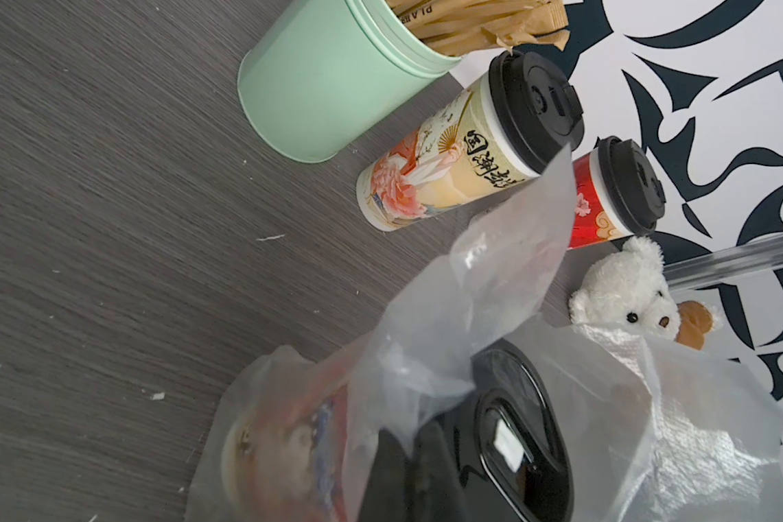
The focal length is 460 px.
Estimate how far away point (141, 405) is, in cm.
24.3
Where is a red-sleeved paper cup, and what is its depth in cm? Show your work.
Pixel: (620, 193)
Edge pixels: (601, 141), (620, 237)
Apparent size = √((620 − 601)² + (237 − 141)²) = 98 px
Real size ≈ 8.0 cm
Depth = focal length × real size / apparent size = 460 × 8.0 / 98 = 37.6 cm
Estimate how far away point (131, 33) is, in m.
0.309
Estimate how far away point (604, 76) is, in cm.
60.9
